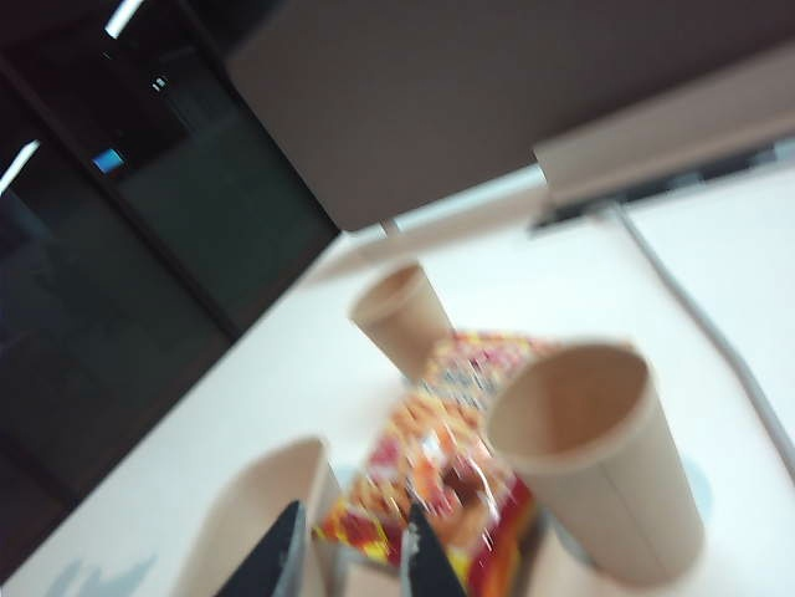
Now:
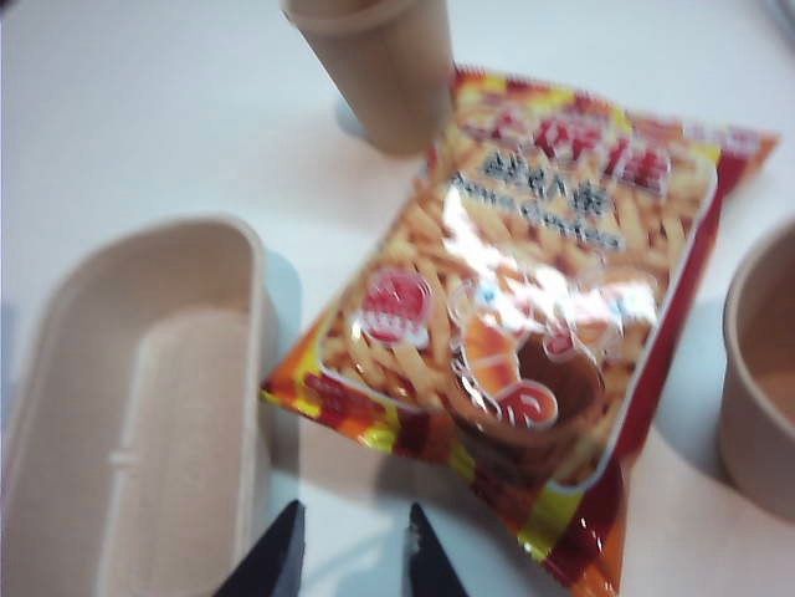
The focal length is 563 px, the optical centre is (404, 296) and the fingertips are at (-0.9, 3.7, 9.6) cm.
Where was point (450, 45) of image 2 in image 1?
[446, 319]
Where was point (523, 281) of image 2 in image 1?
[449, 435]
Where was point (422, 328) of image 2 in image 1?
[395, 469]
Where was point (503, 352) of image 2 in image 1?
[433, 475]
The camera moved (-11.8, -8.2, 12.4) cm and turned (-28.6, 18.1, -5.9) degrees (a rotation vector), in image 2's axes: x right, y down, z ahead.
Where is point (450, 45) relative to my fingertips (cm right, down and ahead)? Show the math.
Same point in image 1: (446, 319)
Lens distortion: small
With the camera's turn undone = (446, 319) rotated by (28.6, -18.1, 5.9) degrees = (269, 7)
Disparity in x = 269 − 450 = -181 px
Pixels from centre = 269 − 404 = -135 px
Depth = (focal length × move right − pixels from centre × move ahead) ÷ disparity = (563 × (-11.8) − (-135) × 12.4) ÷ (-181) = (-6643.4 − (-1674)) ÷ (-181) = -4969.4 ÷ (-181) = 27.5 cm
Right of the camera = (x − centre x) × depth ÷ focal length = (450 − 404) × 27.5 ÷ 563 = 2.2 cm
Down from the camera = (y − centre y) × depth ÷ focal length = (45 − 296) × 27.5 ÷ 563 = -12.3 cm
From the fingertips = (right, down, depth) − fingertips = (2.2, -12.3, 27.5) − (-0.9, 3.7, 9.6) = (3.1, -16.0, 17.9) cm
Would the fingertips close on that exact spot? no
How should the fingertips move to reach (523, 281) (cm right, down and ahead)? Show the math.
Same point in image 1: (449, 435)
Lens distortion: small
With the camera's turn undone = (449, 435) rotated by (28.6, -18.1, 5.9) degrees = (265, 140)
Disparity in x = 265 − 523 = -258 px
Pixels from centre = 265 − 404 = -139 px
Depth = (focal length × move right − pixels from centre × move ahead) ÷ disparity = (563 × (-11.8) − (-139) × 12.4) ÷ (-258) = (-6643.4 − (-1723.6)) ÷ (-258) = -4919.8 ÷ (-258) = 19.1 cm
Right of the camera = (x − centre x) × depth ÷ focal length = (523 − 404) × 19.1 ÷ 563 = 4.0 cm
Down from the camera = (y − centre y) × depth ÷ focal length = (281 − 296) × 19.1 ÷ 563 = -0.5 cm
From the fingertips = (right, down, depth) − fingertips = (4.0, -0.5, 19.1) − (-0.9, 3.7, 9.6) = (4.9, -4.2, 9.5) cm
Would the fingertips close on that exact spot? no
